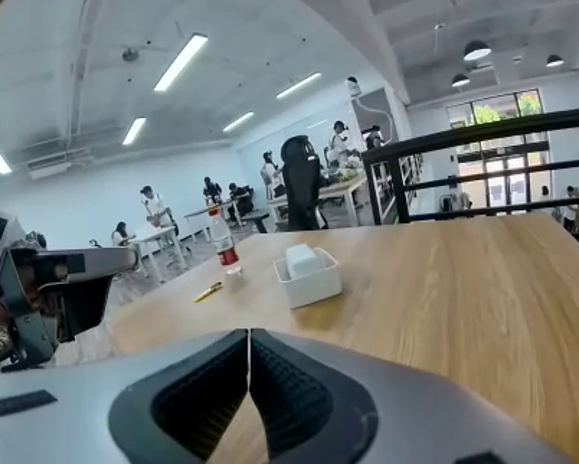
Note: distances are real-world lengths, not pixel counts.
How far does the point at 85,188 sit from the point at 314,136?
229.47 inches

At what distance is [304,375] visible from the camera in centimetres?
7.3

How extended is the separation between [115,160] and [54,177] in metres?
1.602

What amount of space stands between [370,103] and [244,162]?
143.01 inches

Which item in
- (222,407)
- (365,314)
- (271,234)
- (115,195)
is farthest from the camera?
(115,195)

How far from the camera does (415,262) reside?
0.489m

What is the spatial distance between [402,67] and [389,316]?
626.9cm

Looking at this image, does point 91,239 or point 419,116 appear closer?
point 91,239

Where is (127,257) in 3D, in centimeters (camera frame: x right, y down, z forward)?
(-17.4, 2.9, 19.5)

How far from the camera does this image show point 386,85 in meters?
4.333

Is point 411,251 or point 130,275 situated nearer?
point 411,251

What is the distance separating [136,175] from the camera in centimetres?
451.1

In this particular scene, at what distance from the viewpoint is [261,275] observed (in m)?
0.637

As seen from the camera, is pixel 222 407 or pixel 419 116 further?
pixel 419 116

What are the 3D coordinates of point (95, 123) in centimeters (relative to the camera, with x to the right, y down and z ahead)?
(-422.2, -248.8, 335.9)

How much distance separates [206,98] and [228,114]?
117.3 cm

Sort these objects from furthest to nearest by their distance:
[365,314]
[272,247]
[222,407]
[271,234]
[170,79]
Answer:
[170,79] > [271,234] > [272,247] > [365,314] > [222,407]

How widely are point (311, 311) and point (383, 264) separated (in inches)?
8.80

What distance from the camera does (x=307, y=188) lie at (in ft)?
5.114

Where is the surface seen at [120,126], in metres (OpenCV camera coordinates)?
(-4.047, -2.649, 3.999)

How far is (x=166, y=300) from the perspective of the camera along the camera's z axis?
61.0cm

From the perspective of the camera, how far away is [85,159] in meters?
3.593

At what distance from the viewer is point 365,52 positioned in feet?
7.138
